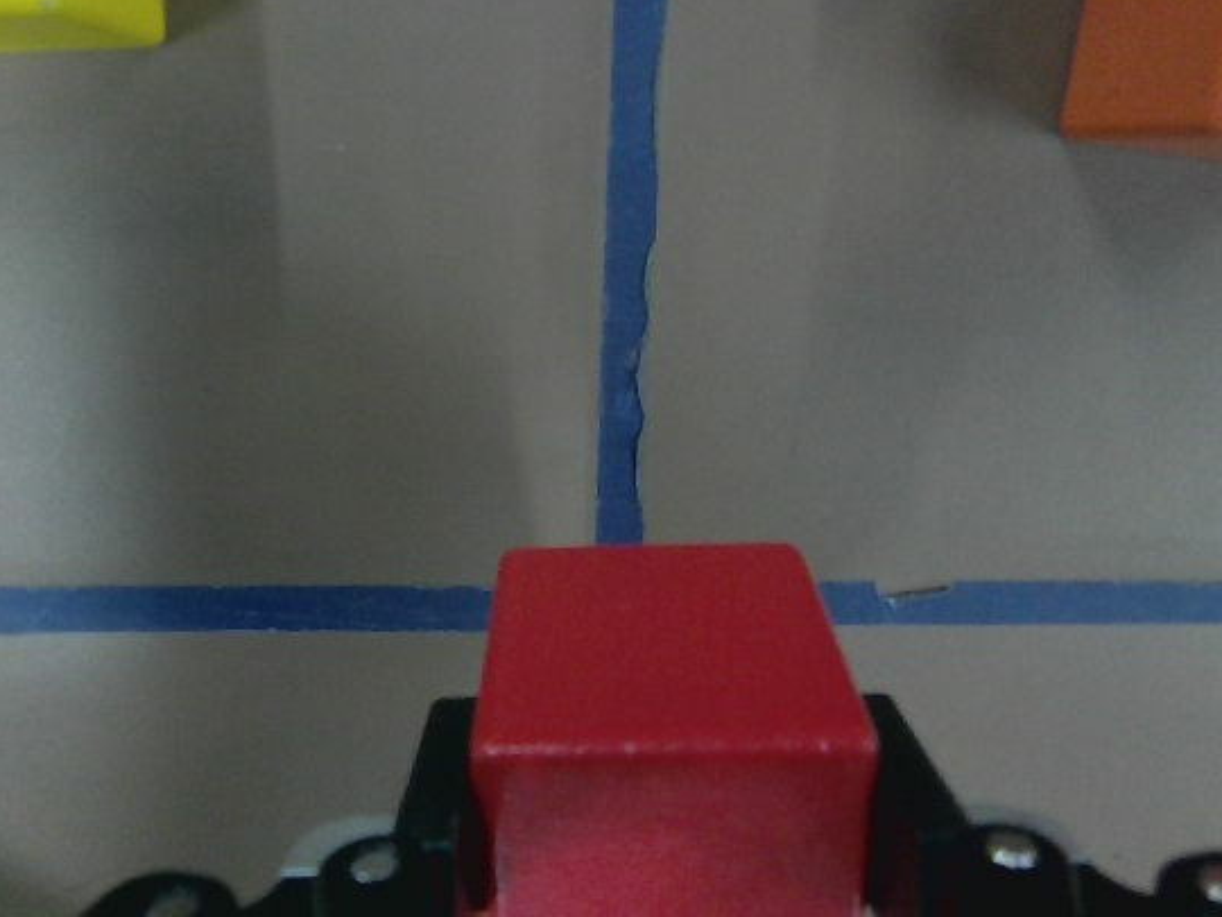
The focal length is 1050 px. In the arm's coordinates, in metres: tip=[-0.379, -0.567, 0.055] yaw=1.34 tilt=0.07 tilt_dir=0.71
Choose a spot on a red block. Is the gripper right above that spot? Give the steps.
Red block: pixel (673, 757)
Spot straight below the gripper: (657, 754)
Offset right in the picture ≈ -0.002 m
Offset up in the picture ≈ 0.016 m
Picture right, in the arm's axes = (cos(yaw), sin(yaw)) = (cos(1.34), sin(1.34)) = (0.229, 0.973)
Picture up, in the arm's axes = (-sin(yaw), cos(yaw)) = (-0.973, 0.229)
Move = offset right × picture right + offset up × picture up = -0.002 × (0.229, 0.973) + 0.016 × (-0.973, 0.229) = (-0.016, 0.002) m
Target = tip + move = (-0.379, -0.567) + (-0.016, 0.002) = (-0.395, -0.565) m
Length of the move = √((-0.016)² + 0.002²) = 0.016 m
Lined up (within 0.02 m)? 0.016 < 0.02, so yes
